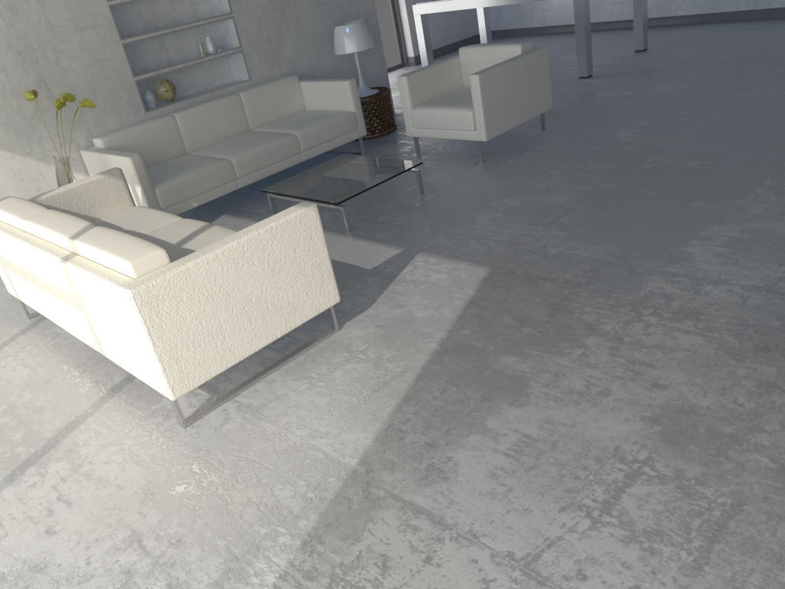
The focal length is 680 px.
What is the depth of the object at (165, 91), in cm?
511.0
